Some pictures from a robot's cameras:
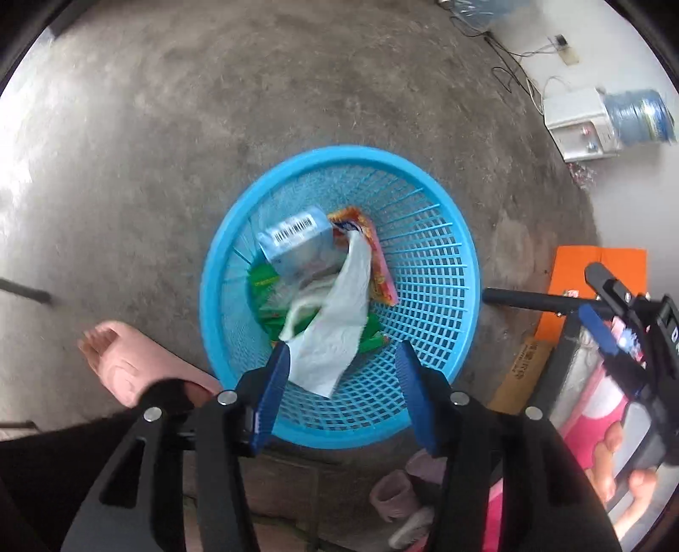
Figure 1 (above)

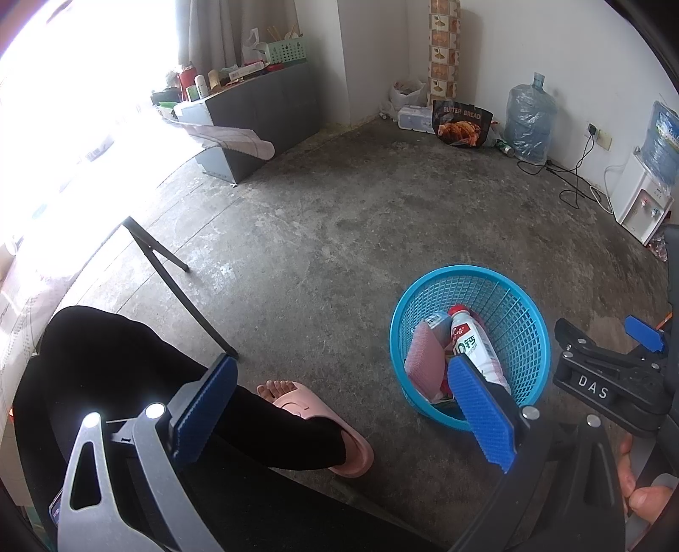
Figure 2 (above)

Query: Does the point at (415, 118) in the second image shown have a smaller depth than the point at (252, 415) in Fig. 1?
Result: no
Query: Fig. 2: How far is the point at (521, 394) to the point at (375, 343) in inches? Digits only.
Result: 12
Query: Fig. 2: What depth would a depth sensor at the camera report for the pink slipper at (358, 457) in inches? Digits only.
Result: 15
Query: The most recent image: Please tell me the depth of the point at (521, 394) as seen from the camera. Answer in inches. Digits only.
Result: 11
